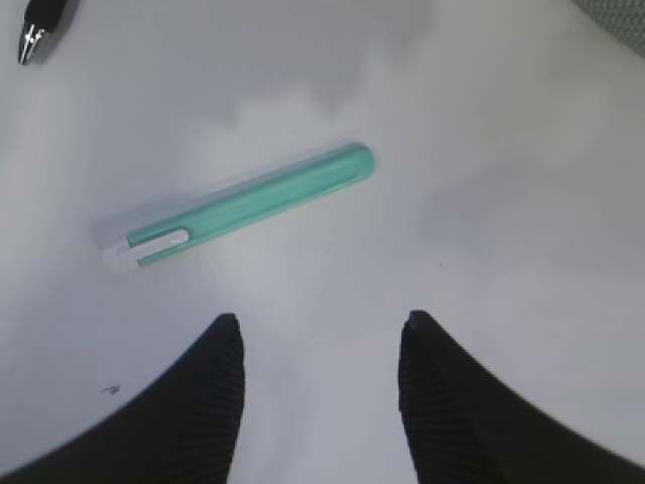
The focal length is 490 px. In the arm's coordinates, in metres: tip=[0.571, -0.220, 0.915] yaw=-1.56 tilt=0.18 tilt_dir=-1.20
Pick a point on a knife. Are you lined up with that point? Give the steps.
Knife: at (243, 205)
Going straight down, the gripper lands at: (272, 191)
Offset right in the image ≈ -0.013 m
Offset up in the image ≈ -0.006 m
Image right, in the arm's axes = (cos(yaw), sin(yaw)) = (cos(-1.56), sin(-1.56)) = (0.011, -1.000)
Image up, in the arm's axes = (-sin(yaw), cos(yaw)) = (1.000, 0.011)
Move = offset right · image right + offset up · image up = -0.013 · (0.011, -1.000) + (-0.006) · (1.000, 0.011) = (-0.006, 0.013) m
New position = tip + move = (0.571, -0.220) + (-0.006, 0.013) = (0.565, -0.207) m
Distance to move = √((-0.006)² + 0.013²) = 0.014 m
Lined up (within 0.02 m)? 0.014 < 0.02, so yes
